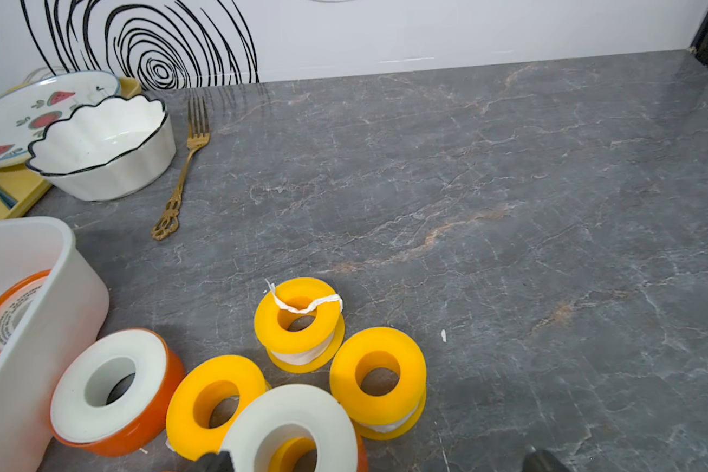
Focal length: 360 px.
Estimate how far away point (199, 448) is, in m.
0.200
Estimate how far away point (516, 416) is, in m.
0.218
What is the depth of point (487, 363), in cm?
23.9
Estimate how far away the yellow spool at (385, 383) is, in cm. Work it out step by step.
True span ≈ 5.6 cm
Edge pixels: (330, 383), (426, 383)
Span in pixels = 426 − 330 = 96 px
Distance from the camera = focal length × true span / span in pixels = 360 × 5.6 / 96 = 21.0 cm
